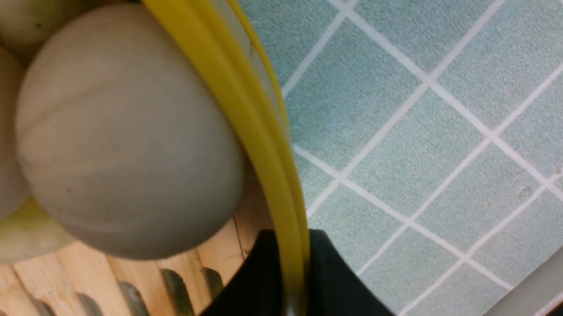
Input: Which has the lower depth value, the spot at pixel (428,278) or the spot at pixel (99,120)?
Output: the spot at pixel (99,120)
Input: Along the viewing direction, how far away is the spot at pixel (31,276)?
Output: 5.0 in
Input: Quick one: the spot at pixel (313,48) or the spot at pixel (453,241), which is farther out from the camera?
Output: the spot at pixel (453,241)
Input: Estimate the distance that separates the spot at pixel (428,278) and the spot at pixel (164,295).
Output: 4.7 in
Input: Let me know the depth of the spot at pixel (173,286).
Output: 5.4 in
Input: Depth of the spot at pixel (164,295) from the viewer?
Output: 5.5 in
